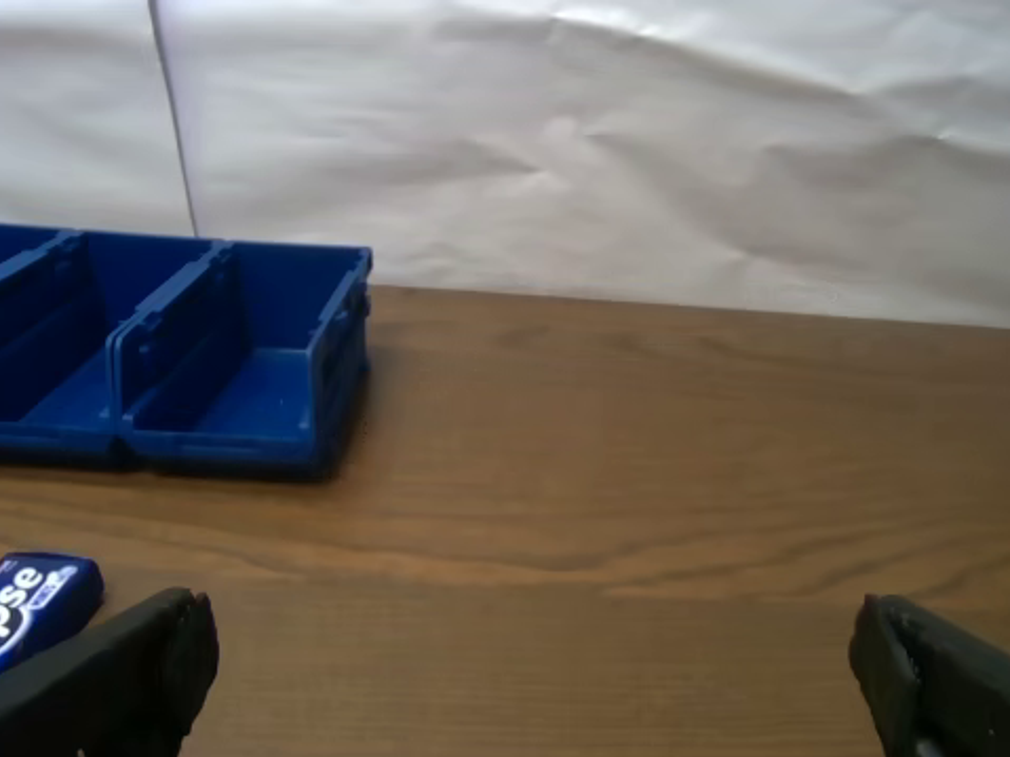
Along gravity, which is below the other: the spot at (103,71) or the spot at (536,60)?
spot at (103,71)
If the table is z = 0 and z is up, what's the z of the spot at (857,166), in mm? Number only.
137
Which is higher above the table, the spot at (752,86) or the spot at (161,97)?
spot at (752,86)
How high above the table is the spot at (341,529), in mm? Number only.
0
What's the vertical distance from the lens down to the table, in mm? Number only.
249
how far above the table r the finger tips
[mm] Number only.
172
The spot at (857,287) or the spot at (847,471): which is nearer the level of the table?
spot at (847,471)
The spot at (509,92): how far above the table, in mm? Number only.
171
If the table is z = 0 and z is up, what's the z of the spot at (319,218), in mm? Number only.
60
